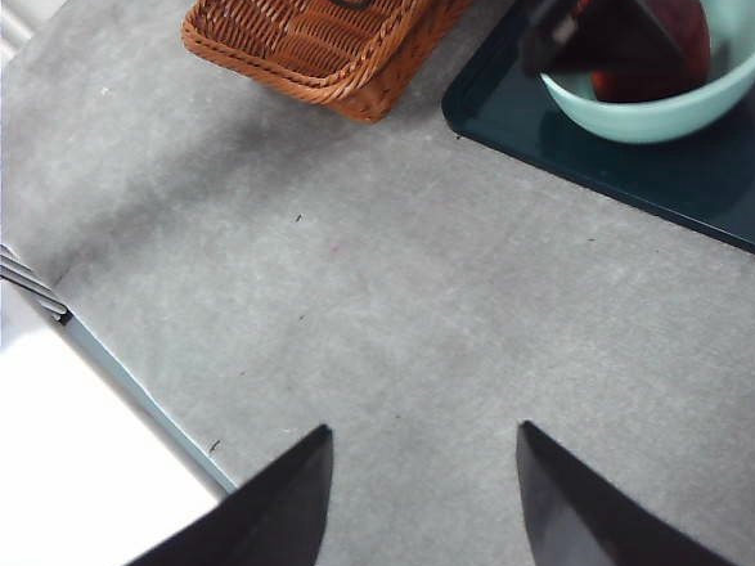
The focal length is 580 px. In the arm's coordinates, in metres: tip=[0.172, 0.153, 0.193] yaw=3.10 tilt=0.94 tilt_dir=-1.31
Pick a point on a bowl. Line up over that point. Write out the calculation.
Bowl: at (747, 25)
Spot straight below the gripper: (563, 542)
Error right in the picture ≈ 0.128 m
Error up in the picture ≈ 0.239 m
Picture right, in the arm's axes = (cos(yaw), sin(yaw)) = (cos(3.10), sin(3.10)) = (-0.999, 0.042)
Picture up, in the arm's axes = (-sin(yaw), cos(yaw)) = (-0.042, -0.999)
Move = error right × picture right + error up × picture up = 0.128 × (-0.999, 0.042) + 0.239 × (-0.042, -0.999) = (-0.138, -0.233) m
Target = tip + move = (0.172, 0.153) + (-0.138, -0.233) = (0.034, -0.080) m
Length of the move = √((-0.138)² + (-0.233)²) = 0.271 m
Already lined up (within 0.02 m)? 0.271 ≥ 0.02, so no
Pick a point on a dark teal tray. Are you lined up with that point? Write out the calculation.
Dark teal tray: at (738, 182)
Spot straight below the gripper: (563, 542)
Error right in the picture ≈ 0.109 m
Error up in the picture ≈ 0.168 m
Picture right, in the arm's axes = (cos(yaw), sin(yaw)) = (cos(3.10), sin(3.10)) = (-0.999, 0.042)
Picture up, in the arm's axes = (-sin(yaw), cos(yaw)) = (-0.042, -0.999)
Move = error right × picture right + error up × picture up = 0.109 × (-0.999, 0.042) + 0.168 × (-0.042, -0.999) = (-0.116, -0.163) m
Target = tip + move = (0.172, 0.153) + (-0.116, -0.163) = (0.056, -0.010) m
Length of the move = √((-0.116)² + (-0.163)²) = 0.200 m
Lined up (within 0.02 m)? 0.200 ≥ 0.02, so no
